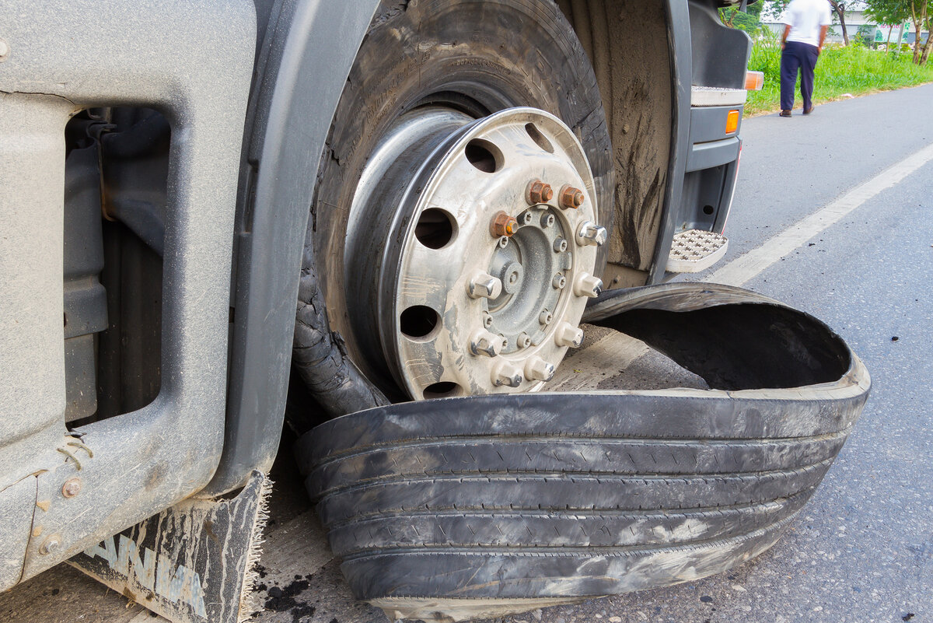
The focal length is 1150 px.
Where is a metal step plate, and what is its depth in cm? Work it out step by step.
Location: (696, 251)
Opposite edges: (667, 260), (728, 239)
Apparent size = √((728 − 667)² + (260 − 239)²) = 65 px
Real size ≈ 25.0 cm
Distance = focal length × real size / apparent size = 1150 × 25.0 / 65 = 442.3 cm
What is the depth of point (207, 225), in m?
2.491
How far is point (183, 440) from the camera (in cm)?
254.7
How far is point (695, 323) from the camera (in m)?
3.979
